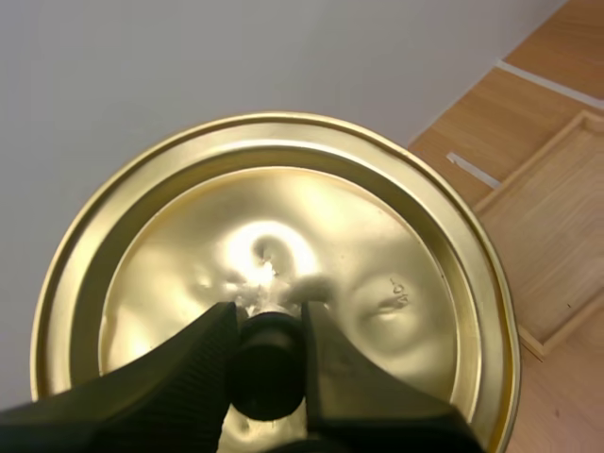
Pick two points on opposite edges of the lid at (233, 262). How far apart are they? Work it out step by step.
Actual span ≈ 15.9 cm
Opposite edges: (61, 242), (508, 295)
Apparent span = √((508 − 61)² + (295 − 242)²) = 450 px
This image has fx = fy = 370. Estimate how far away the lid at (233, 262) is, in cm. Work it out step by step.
Depth = focal length × actual span ÷ apparent span = 370 × 15.9 ÷ 450 = 13.1 cm
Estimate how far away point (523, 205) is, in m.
0.44
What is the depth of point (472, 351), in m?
0.13
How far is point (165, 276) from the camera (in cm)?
14.0
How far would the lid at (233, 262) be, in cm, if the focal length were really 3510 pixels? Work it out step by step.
Depth = focal length × actual span ÷ apparent span = 3510 × 15.9 ÷ 450 = 124.0 cm
